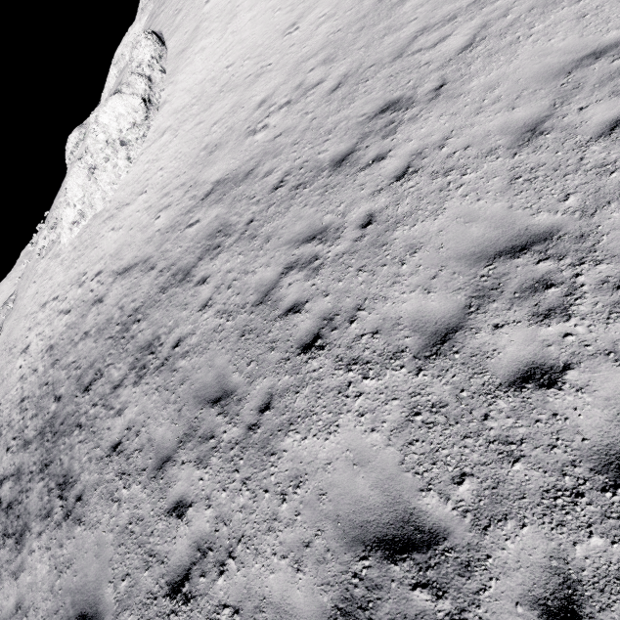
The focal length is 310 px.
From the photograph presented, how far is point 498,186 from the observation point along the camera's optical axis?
204 inches

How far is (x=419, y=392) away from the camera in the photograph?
4191 mm

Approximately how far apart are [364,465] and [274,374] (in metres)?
2.35

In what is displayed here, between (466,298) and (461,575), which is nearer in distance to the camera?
(461,575)

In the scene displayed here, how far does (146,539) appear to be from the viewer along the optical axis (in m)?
5.54

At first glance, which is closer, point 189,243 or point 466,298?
point 466,298

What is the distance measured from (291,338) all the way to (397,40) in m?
9.93

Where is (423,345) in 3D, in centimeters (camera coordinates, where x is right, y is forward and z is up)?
(163, 448, -51)

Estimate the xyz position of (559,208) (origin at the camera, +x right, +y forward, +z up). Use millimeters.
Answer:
(3543, 4444, 1435)

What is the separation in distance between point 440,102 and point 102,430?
11821 mm

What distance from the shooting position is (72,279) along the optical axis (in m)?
18.9

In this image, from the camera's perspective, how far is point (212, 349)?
290 inches

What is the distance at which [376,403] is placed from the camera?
4.42m

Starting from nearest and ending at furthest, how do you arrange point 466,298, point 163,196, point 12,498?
point 466,298, point 12,498, point 163,196

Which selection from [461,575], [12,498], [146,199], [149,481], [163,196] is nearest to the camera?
[461,575]

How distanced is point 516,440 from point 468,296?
195 centimetres

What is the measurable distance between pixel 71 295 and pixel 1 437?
7.51 metres

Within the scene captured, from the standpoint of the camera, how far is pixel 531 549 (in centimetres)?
290

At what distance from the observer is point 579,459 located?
3046mm

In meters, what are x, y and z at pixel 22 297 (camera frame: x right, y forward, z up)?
(-23.87, 25.86, 1.01)

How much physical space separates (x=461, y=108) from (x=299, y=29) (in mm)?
11122

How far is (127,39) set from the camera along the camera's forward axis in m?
28.3

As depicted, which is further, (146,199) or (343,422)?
(146,199)
